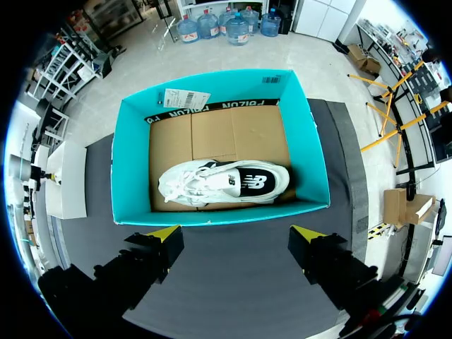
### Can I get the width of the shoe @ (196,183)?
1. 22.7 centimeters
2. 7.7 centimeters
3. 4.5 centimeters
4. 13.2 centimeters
2

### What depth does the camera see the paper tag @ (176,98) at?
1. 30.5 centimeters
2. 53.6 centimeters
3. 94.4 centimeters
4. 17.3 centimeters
1

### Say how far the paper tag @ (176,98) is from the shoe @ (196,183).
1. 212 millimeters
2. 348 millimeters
1

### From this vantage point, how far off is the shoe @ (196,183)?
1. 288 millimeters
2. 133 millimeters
1

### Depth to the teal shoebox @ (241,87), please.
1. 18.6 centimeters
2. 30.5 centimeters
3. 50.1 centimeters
2

